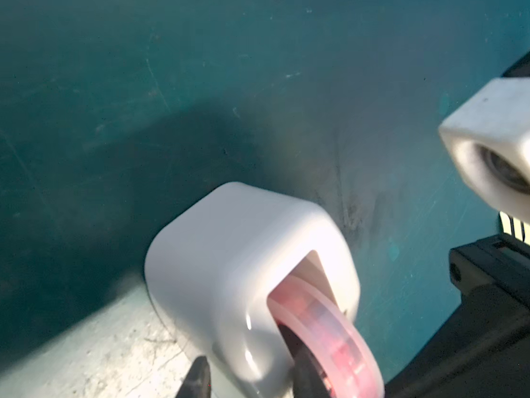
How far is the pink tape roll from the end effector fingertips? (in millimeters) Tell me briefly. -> The pink tape roll sits 17mm from the gripper's fingertips.
